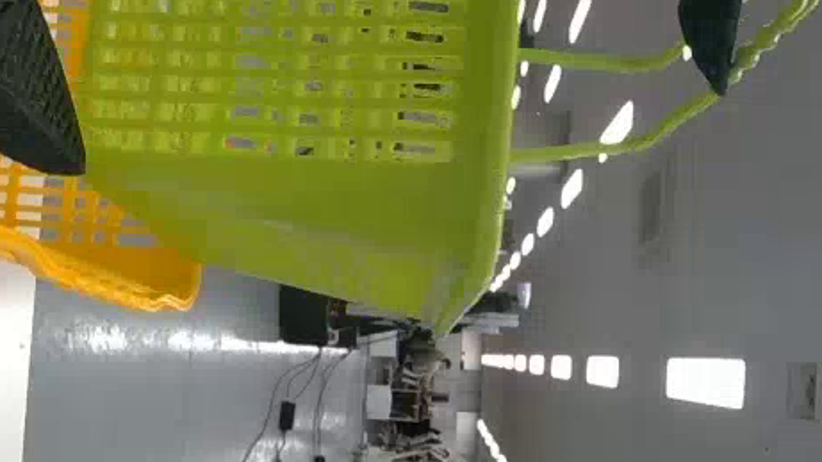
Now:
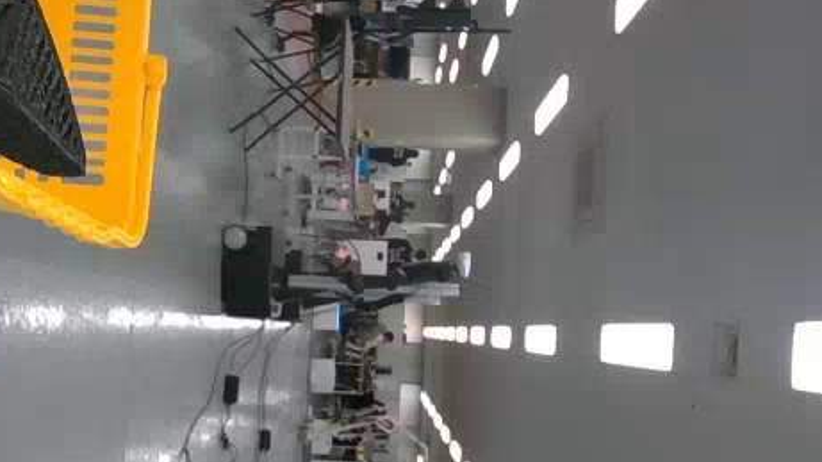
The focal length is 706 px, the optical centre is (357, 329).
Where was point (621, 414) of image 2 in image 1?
[688, 452]
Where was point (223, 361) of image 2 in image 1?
[280, 387]
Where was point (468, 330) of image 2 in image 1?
[527, 359]
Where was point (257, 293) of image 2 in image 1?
[315, 321]
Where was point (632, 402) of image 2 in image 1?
[699, 440]
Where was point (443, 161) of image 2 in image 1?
[503, 187]
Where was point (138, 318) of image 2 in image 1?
[197, 344]
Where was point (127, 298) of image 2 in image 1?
[187, 326]
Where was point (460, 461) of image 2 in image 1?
out of view
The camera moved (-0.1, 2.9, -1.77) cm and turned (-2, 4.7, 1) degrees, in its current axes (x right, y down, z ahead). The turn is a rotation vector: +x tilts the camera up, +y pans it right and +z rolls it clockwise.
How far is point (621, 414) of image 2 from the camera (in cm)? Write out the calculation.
Same point in image 1: (688, 452)
Lens distortion: small
Corrected for the turn = (688, 452) rotated by (2, -4.7, -1) degrees = (620, 418)
Parallax in y = 418 - 414 = 4 px, too small to triangulate
Depth ~ 470.8 cm
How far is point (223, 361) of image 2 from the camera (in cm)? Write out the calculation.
Same point in image 1: (280, 387)
Lens distortion: small
Corrected for the turn = (280, 387) rotated by (2, -4.7, -1) degrees = (222, 365)
Parallax in y = 365 - 361 = 4 px, too small to triangulate
Depth ~ 474.6 cm
